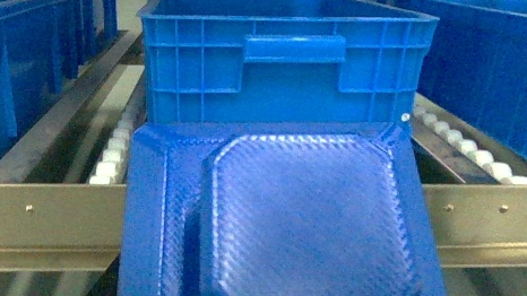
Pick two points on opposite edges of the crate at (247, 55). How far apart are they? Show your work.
Real size: about 29.7 cm
Edges: (146, 56), (424, 54)
Size in pixels = sqrt((424 - 146)^2 + (56 - 54)^2) = 278 px
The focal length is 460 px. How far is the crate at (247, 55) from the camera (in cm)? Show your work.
Distance from the camera = focal length * real size / size in pixels = 460 * 29.7 / 278 = 49.1 cm
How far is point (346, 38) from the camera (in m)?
0.470
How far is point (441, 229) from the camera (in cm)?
47.7
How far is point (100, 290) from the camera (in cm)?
7.1
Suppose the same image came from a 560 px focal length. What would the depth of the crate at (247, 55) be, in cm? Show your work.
Distance from the camera = focal length * real size / size in pixels = 560 * 29.7 / 278 = 59.8 cm
